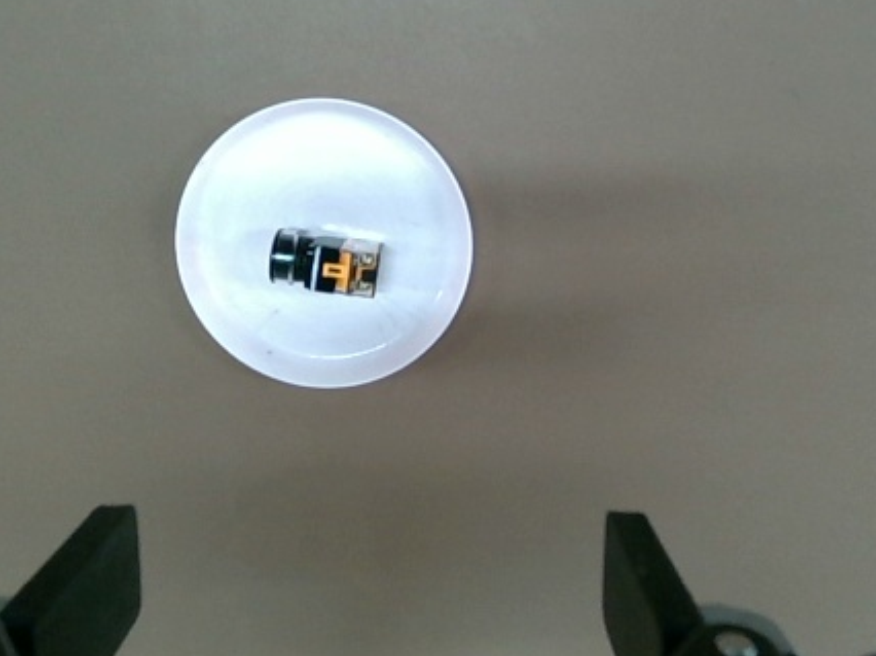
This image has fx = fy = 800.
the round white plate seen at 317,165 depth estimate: 50.0cm
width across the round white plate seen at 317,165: 18.6cm
